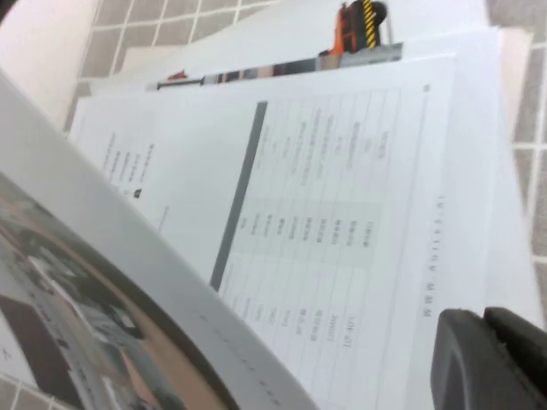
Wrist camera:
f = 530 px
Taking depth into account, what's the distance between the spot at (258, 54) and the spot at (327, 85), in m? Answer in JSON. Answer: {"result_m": 0.058}
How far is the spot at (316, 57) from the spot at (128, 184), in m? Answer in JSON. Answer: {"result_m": 0.146}
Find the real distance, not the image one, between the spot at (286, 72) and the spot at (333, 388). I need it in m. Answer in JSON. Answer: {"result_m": 0.174}
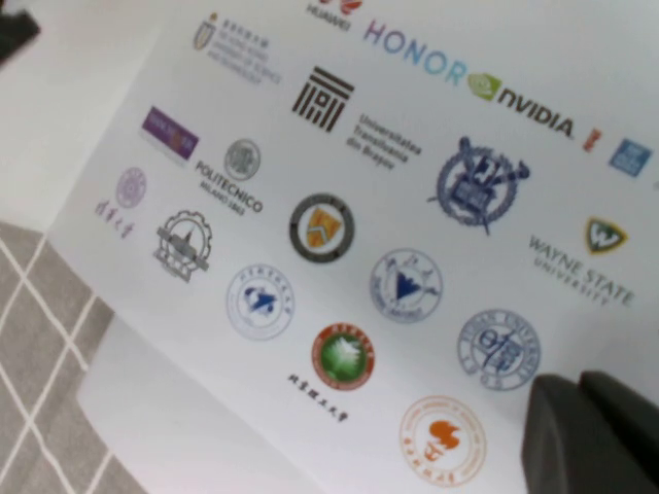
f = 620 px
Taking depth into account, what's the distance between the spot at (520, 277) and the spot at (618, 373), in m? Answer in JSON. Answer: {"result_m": 0.025}
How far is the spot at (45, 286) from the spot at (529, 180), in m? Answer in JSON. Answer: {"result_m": 0.195}
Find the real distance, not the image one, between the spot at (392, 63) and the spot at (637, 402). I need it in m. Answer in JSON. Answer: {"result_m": 0.090}
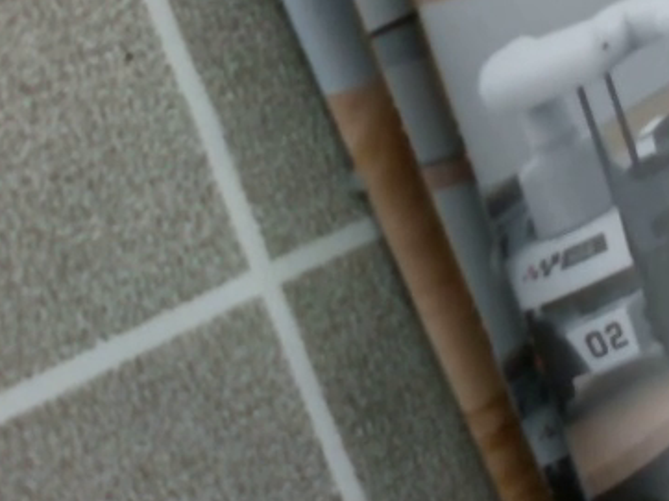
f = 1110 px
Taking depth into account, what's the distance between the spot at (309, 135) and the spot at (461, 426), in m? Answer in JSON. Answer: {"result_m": 0.038}
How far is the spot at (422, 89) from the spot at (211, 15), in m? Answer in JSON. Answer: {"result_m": 0.027}
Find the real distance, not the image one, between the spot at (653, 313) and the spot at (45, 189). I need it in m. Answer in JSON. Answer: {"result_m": 0.081}
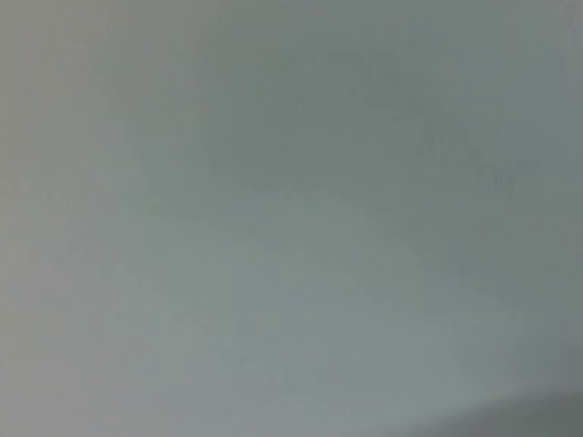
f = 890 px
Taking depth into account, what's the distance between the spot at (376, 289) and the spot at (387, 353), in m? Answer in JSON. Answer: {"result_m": 0.009}
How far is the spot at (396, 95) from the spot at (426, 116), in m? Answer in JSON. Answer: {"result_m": 0.005}
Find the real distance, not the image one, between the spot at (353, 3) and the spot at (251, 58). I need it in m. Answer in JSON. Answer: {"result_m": 0.016}
